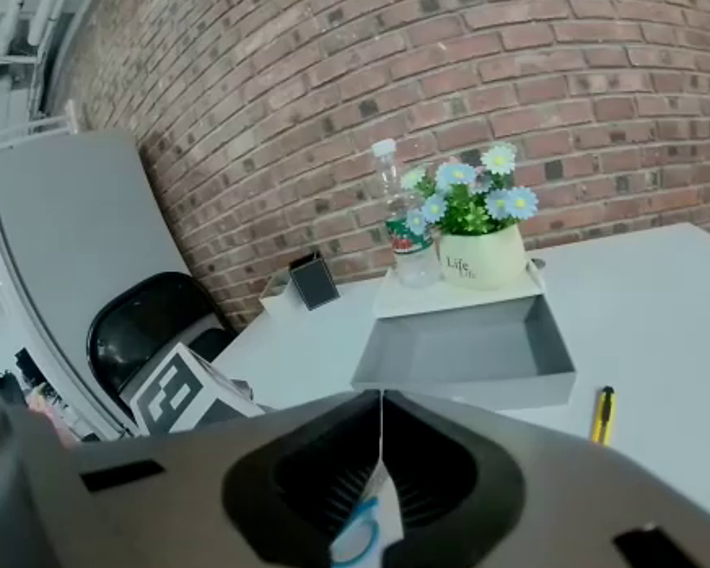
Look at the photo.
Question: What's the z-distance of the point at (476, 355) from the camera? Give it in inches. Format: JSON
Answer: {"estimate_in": 11.8}

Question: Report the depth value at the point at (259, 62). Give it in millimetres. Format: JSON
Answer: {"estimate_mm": 477}

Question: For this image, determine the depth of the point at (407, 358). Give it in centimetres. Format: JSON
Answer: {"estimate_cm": 34.6}

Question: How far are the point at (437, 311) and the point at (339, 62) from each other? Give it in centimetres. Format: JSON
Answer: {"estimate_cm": 56.4}

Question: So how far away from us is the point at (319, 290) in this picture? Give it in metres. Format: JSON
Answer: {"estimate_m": 0.619}

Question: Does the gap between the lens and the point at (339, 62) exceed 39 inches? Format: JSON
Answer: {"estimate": false}

